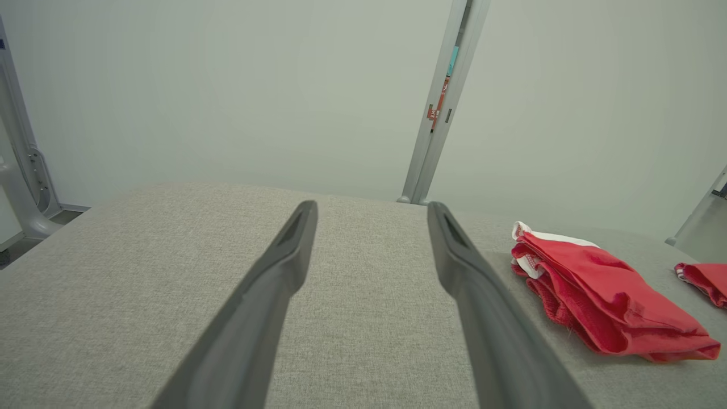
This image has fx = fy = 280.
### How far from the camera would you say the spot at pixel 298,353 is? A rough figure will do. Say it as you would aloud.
Twenty-one centimetres

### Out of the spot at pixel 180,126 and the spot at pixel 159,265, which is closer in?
The spot at pixel 159,265

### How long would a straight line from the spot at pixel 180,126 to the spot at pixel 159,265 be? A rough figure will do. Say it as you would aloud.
Fifty-four centimetres

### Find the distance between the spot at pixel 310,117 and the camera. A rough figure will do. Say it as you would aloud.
Sixty-nine centimetres

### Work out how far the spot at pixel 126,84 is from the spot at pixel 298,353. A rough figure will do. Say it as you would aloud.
Seventy-six centimetres

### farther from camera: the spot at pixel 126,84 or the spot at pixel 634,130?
The spot at pixel 634,130

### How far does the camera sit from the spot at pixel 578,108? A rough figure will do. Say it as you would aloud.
Seventy-two centimetres

